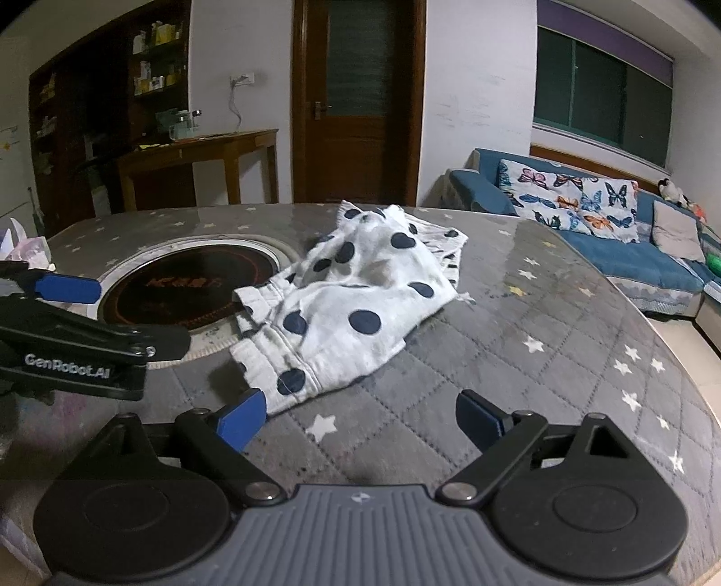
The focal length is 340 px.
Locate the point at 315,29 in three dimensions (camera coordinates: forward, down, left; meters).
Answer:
(1.690, -1.968, 0.306)

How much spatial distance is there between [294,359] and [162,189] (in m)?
2.784

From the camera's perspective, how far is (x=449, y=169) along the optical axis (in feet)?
6.707

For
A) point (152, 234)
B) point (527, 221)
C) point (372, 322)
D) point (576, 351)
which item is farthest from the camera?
point (527, 221)

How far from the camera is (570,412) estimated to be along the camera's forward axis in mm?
210

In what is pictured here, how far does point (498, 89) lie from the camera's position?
172.0 centimetres

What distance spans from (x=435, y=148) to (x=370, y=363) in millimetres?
2175

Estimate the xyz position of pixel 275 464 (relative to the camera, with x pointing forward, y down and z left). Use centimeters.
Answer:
(17.9, 9.0, 4.9)

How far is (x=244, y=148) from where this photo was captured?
154.2 cm

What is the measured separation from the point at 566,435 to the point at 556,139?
305.6 centimetres

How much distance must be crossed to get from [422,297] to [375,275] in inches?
1.68

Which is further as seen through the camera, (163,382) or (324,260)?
(324,260)

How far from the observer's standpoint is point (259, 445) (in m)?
0.190

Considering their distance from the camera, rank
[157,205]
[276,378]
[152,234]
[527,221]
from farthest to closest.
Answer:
[157,205] → [527,221] → [152,234] → [276,378]

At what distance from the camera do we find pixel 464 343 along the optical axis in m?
0.281

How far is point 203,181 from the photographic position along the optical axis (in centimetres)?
222.8

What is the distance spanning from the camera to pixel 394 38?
70.71 inches

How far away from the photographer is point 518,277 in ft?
1.300

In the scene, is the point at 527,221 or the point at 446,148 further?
the point at 446,148

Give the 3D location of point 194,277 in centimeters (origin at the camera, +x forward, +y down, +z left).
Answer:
(38.6, -4.5, 20.9)

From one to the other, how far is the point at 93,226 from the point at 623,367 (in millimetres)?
1013

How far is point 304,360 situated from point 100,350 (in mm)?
131

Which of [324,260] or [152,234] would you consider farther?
[152,234]
